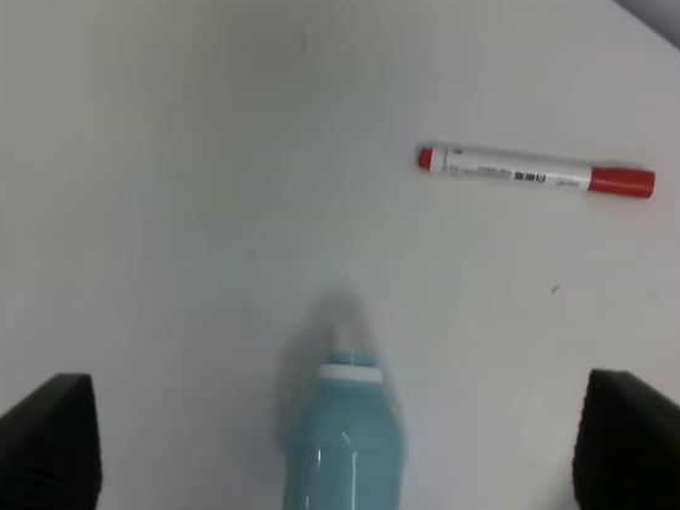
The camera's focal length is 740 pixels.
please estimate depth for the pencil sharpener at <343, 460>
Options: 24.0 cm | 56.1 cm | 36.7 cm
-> 36.7 cm
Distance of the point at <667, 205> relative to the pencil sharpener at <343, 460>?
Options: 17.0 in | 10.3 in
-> 10.3 in
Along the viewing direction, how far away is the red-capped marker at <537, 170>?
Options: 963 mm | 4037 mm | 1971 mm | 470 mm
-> 470 mm
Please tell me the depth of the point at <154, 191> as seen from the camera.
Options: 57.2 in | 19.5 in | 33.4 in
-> 19.5 in
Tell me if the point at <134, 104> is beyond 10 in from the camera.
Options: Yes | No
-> Yes
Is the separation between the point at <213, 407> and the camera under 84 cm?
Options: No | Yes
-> Yes
